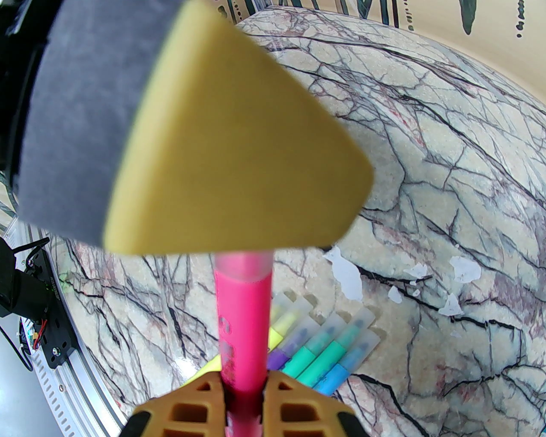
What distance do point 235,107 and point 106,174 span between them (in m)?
0.019

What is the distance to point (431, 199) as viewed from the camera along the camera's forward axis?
0.813 feet

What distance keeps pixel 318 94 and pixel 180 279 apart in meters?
0.282

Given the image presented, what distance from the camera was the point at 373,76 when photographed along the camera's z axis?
13.63 inches

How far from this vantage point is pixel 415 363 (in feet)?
0.612

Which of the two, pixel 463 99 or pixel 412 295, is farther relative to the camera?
pixel 463 99

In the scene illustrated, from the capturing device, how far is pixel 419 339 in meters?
0.195

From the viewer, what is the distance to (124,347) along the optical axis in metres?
0.249

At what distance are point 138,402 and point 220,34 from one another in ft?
1.000

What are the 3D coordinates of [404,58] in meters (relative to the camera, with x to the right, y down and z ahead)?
(0.212, -0.247, 0.355)

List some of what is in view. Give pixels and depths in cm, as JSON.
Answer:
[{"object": "pink pen", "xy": [244, 316], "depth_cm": 7.3}]

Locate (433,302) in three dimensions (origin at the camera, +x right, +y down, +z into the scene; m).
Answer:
(0.137, 0.069, 0.205)

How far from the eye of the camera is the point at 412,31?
0.411 m

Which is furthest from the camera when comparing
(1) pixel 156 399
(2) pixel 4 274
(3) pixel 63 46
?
(2) pixel 4 274

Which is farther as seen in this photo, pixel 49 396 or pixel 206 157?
pixel 49 396

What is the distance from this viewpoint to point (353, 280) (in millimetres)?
233

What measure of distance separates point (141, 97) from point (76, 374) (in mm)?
365

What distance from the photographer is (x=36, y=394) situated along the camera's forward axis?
0.758 feet
